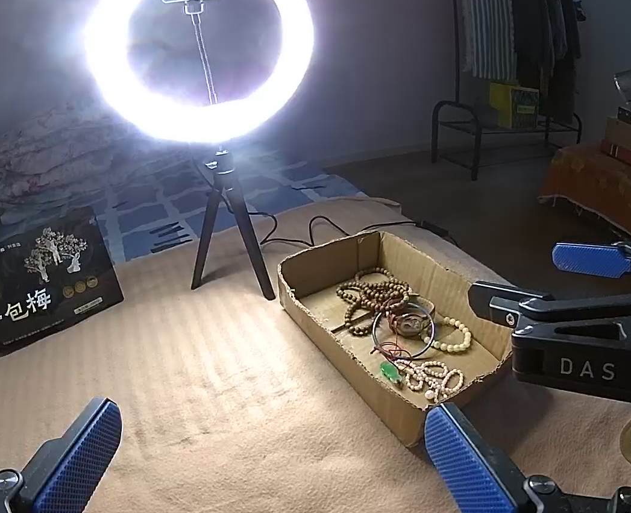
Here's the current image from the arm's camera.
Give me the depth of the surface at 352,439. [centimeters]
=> The camera is 30.3 cm from the surface at 352,439.
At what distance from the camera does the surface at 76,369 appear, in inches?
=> Its depth is about 14.8 in.
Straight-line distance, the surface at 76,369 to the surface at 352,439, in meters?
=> Estimated: 0.342 m.
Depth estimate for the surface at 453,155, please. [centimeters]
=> About 212.1 cm from the camera.
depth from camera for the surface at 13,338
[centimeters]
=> Roughly 39.2 cm.
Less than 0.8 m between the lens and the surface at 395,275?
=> Yes.
